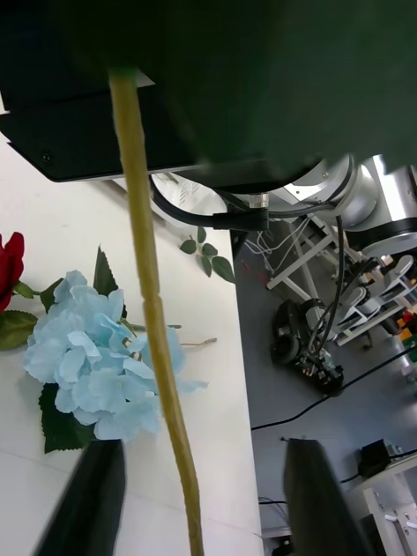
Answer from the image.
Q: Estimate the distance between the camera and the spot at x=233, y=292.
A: That's 28.4 inches.
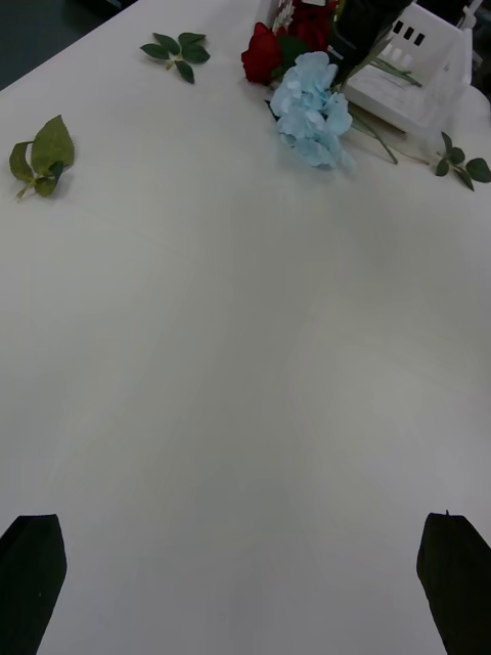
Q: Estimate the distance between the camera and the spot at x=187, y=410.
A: That's 14.3 inches.
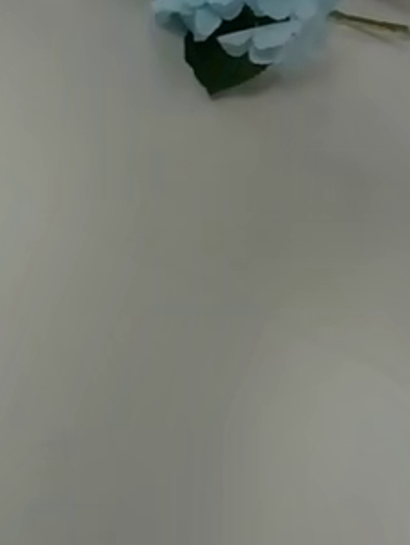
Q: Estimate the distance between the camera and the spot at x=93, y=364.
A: That's 15.6 inches.
